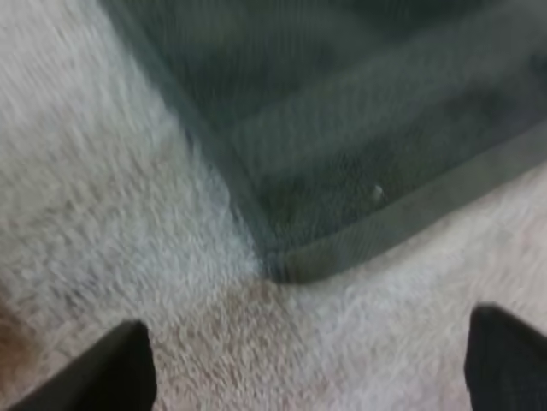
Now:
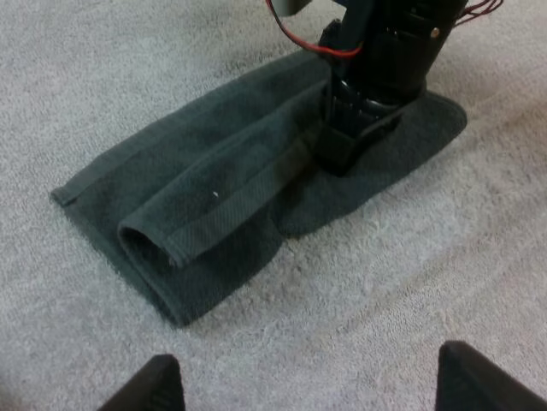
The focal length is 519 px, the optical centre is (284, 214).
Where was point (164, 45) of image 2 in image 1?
out of view
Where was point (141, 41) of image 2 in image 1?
out of view
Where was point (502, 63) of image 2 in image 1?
out of view
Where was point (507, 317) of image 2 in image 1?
out of view
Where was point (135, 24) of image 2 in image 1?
out of view
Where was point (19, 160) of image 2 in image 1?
out of view
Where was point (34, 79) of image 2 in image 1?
out of view
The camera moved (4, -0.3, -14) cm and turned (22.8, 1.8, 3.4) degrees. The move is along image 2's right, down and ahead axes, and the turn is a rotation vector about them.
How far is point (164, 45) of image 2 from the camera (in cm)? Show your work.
Match in image 1: out of view, so can't triangulate
Depth ≈ 34.5 cm
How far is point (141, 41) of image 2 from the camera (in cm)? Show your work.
Match in image 1: out of view, so can't triangulate
Depth ≈ 34.2 cm
